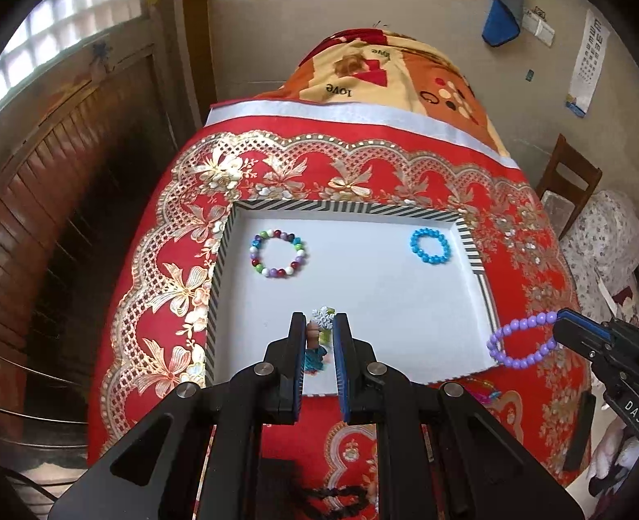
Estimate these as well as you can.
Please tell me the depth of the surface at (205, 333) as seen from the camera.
21.2 cm from the camera.
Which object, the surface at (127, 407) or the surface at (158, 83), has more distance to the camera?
It would be the surface at (158, 83).
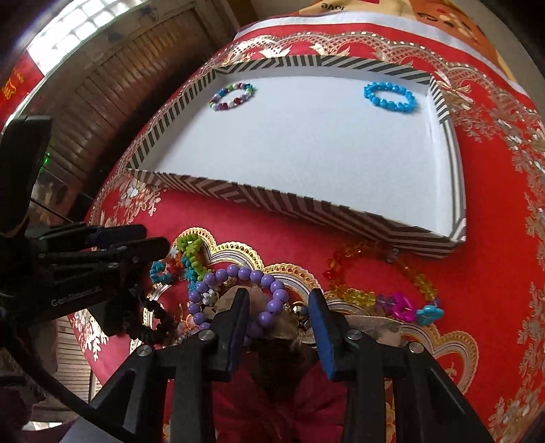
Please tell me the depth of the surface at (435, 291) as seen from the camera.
10.5 cm from the camera.
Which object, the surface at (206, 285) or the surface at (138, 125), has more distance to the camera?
It would be the surface at (138, 125).
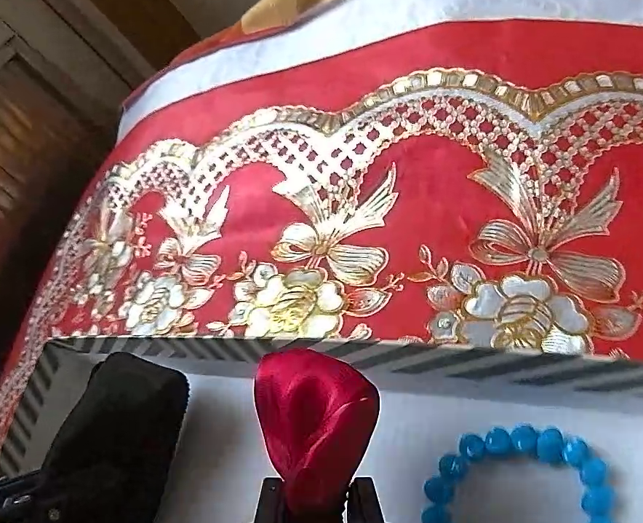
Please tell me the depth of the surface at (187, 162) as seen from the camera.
31.0 cm from the camera.
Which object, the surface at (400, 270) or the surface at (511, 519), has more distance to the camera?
It would be the surface at (400, 270).
